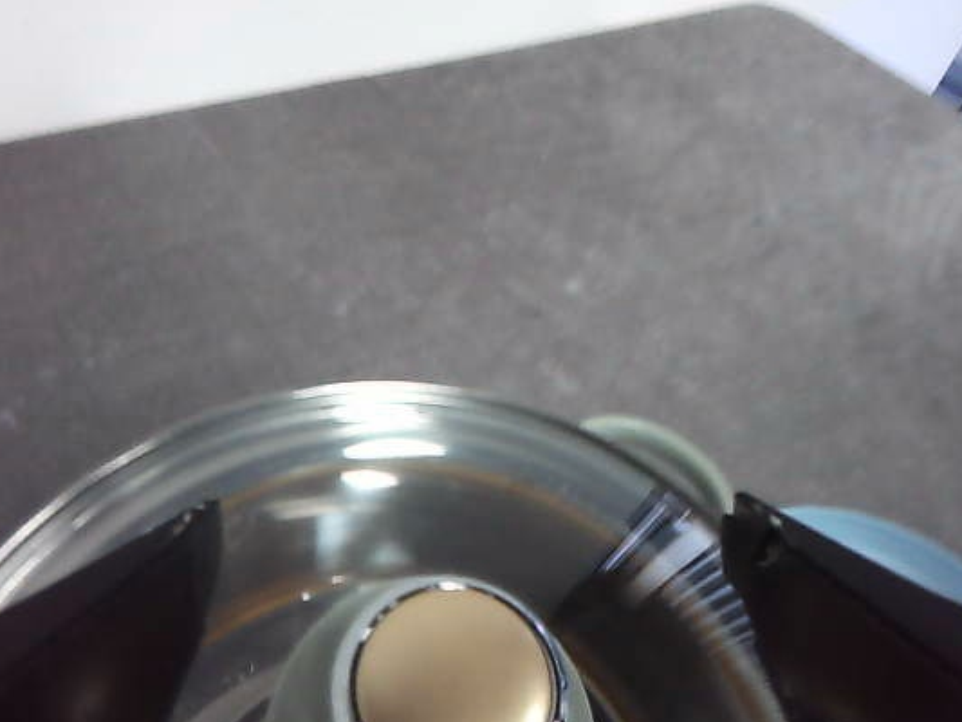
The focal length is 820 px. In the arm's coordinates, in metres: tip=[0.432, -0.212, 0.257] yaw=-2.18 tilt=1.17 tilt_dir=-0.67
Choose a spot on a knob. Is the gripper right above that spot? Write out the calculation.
Knob: pixel (459, 684)
Spot straight below the gripper: (443, 651)
Error right in the picture: about 0.003 m
Error up in the picture: about -0.006 m
Picture right, in the arm's axes = (cos(yaw), sin(yaw)) = (cos(-2.18), sin(-2.18)) = (-0.572, -0.820)
Picture up, in the arm's axes = (-sin(yaw), cos(yaw)) = (0.820, -0.572)
Move = error right * picture right + error up * picture up = 0.003 * (-0.572, -0.820) + (-0.006) * (0.820, -0.572) = (-0.007, 0.001) m
New position = tip + move = (0.432, -0.212) + (-0.007, 0.001) = (0.425, -0.211) m
Distance to move = sqrt((-0.007)^2 + 0.001^2) = 0.007 m
Lined up (within 0.02 m)? 0.007 < 0.02, so yes
